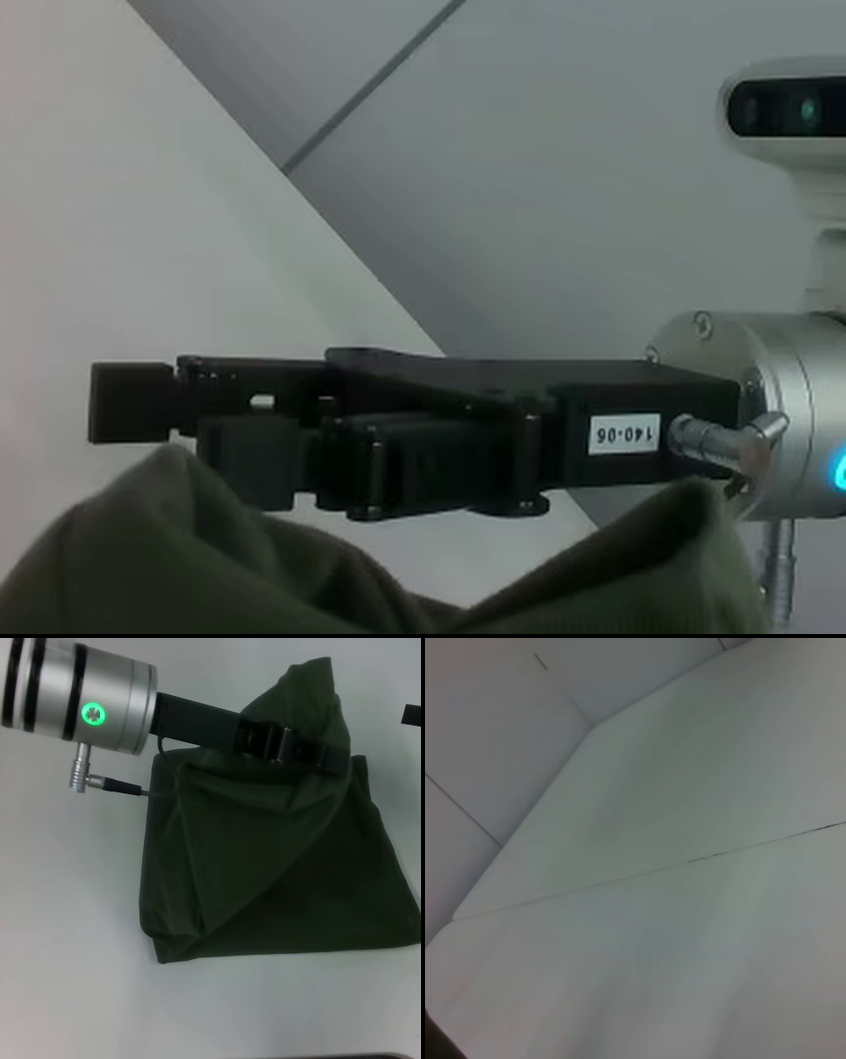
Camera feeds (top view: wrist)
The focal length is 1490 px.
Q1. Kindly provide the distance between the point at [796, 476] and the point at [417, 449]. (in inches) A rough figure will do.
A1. I'd say 4 inches.

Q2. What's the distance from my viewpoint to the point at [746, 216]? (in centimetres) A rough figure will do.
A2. Roughly 71 centimetres.

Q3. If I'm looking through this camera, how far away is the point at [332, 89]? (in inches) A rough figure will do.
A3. That's 30 inches.

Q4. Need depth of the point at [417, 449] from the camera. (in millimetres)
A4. 318 millimetres or so.

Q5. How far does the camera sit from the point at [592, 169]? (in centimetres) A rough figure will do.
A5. Roughly 73 centimetres.

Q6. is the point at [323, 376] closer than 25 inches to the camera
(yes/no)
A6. Yes.

